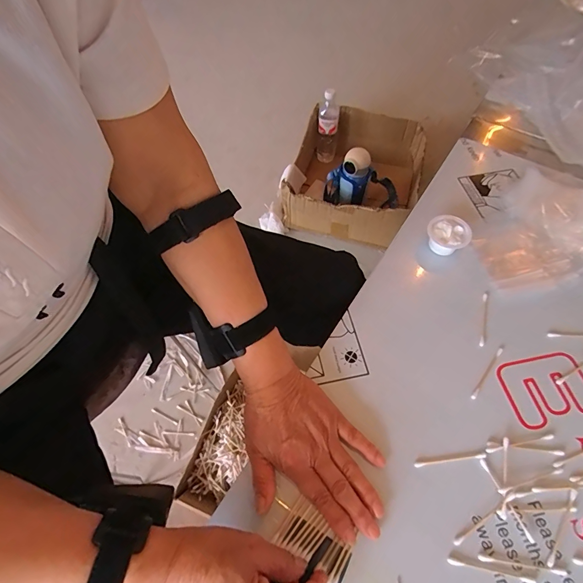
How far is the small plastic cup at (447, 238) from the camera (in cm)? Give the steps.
Opposite edges: (427, 233), (472, 233)
Actual size ~ 6.0 cm
Apparent size = 472 - 427 = 45 px
Focal length ~ 360 px
Distance = focal length * actual size / apparent size = 360 * 6.0 / 45 = 48.0 cm
